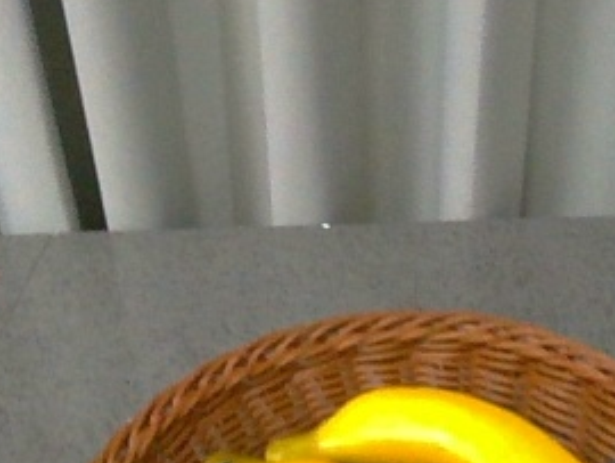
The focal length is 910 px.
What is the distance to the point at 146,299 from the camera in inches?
21.34

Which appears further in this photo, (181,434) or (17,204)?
(17,204)

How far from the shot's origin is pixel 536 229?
0.600m

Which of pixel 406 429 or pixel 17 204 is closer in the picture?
pixel 406 429

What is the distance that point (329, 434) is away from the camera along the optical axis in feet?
1.233

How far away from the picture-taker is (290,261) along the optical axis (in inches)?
22.65

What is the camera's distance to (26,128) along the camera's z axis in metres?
0.584

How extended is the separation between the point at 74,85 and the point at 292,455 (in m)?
0.317

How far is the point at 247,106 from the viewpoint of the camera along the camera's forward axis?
0.600 meters

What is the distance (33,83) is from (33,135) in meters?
0.036

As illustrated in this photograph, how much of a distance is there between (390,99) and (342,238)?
0.318 ft

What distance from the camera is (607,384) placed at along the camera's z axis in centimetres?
35.8

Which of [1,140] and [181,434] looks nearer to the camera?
[181,434]

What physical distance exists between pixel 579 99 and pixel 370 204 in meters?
0.157

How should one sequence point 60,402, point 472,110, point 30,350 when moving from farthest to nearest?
point 472,110
point 30,350
point 60,402

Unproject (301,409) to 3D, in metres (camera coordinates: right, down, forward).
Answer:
(-0.002, 0.078, 0.394)

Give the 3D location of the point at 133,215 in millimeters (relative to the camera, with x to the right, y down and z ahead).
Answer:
(-118, -10, 618)

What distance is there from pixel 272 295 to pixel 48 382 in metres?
0.139

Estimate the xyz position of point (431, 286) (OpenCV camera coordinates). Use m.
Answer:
(0.074, 0.033, 0.543)

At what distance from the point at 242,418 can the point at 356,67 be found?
284 mm

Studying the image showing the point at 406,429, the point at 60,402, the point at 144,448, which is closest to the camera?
the point at 144,448

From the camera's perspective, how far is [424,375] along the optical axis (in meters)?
0.396

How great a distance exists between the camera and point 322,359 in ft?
1.280
